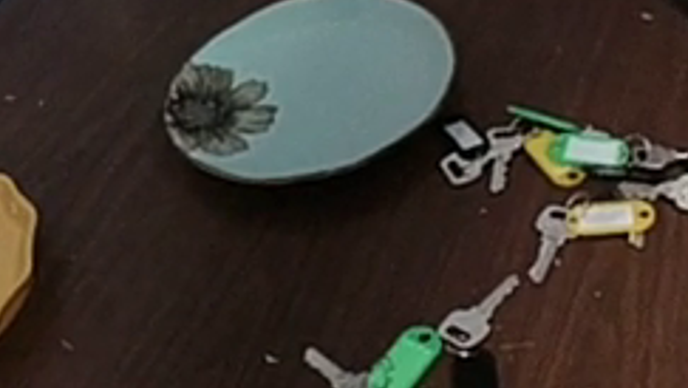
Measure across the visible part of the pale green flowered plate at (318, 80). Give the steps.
Actual span ~ 19.4 cm
Opposite edges: (174, 141), (445, 33)
Span in the image = sqrt((445 - 174)**2 + (141 - 33)**2) = 292 px
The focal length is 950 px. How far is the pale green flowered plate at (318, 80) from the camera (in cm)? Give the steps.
Distance = focal length * actual span / span in the image = 950 * 19.4 / 292 = 63.1 cm
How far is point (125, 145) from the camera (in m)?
0.652
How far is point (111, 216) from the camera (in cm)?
59.5
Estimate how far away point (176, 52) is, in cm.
73.7
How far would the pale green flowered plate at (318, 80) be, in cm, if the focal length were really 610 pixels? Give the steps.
Distance = focal length * actual span / span in the image = 610 * 19.4 / 292 = 40.5 cm
